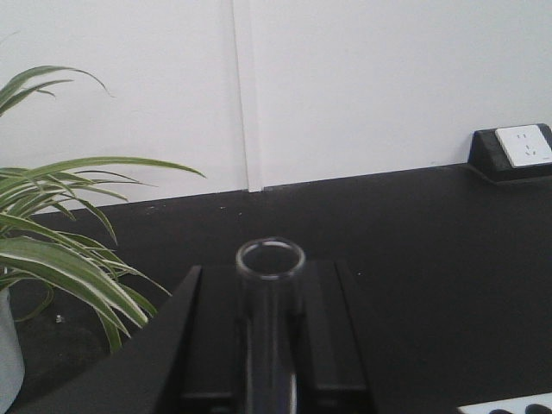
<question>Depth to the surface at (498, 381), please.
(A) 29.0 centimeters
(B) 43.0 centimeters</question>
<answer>B</answer>
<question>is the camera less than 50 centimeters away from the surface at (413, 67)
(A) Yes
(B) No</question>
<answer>B</answer>
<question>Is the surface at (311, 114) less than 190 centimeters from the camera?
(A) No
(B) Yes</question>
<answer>B</answer>
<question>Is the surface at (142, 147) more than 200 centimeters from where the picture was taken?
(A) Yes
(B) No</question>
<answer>B</answer>
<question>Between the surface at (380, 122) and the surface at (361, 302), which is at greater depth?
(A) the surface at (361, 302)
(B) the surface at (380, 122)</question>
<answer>B</answer>
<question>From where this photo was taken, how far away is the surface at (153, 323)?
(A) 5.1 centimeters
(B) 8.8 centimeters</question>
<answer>B</answer>
